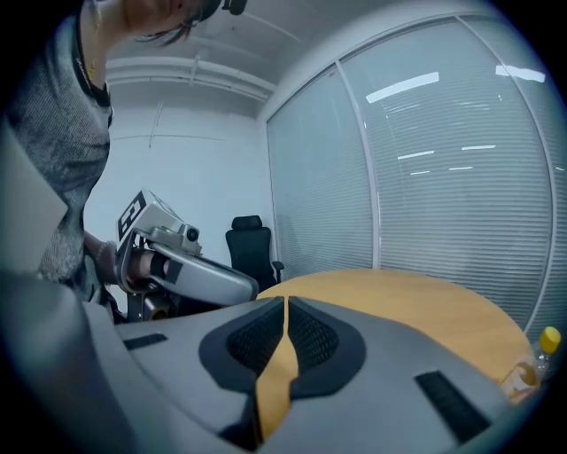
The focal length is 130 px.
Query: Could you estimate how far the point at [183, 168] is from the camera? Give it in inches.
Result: Maybe 47 in.
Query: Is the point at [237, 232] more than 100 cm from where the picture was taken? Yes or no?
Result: Yes
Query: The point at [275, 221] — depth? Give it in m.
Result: The point at [275, 221] sits about 1.53 m away.
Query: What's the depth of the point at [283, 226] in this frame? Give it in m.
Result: Roughly 1.43 m.
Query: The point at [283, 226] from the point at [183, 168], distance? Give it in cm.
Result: Just about 130 cm.
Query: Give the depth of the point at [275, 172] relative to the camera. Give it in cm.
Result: The camera is 142 cm from the point at [275, 172].
